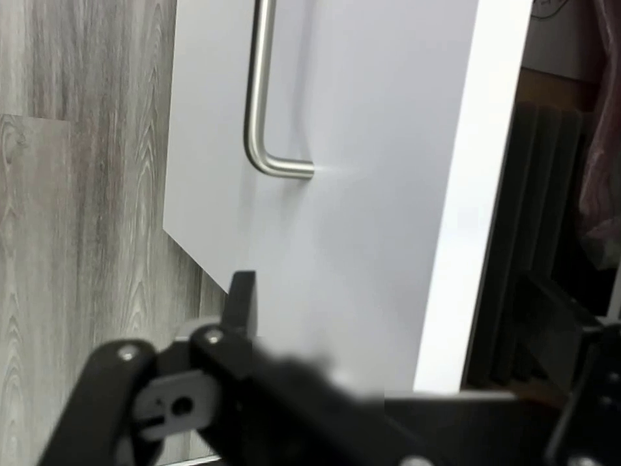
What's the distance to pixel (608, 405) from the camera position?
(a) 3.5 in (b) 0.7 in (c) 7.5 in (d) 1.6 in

a

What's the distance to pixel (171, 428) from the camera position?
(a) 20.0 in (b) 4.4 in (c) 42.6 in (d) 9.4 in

b

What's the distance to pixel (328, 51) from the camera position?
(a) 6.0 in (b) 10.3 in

b

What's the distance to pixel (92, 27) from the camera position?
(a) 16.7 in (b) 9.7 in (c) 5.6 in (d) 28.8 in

d

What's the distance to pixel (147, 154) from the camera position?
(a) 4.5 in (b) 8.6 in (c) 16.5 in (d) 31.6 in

d

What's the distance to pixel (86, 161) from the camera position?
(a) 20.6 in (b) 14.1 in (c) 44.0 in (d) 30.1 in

d

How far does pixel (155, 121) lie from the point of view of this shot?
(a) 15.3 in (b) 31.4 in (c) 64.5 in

b

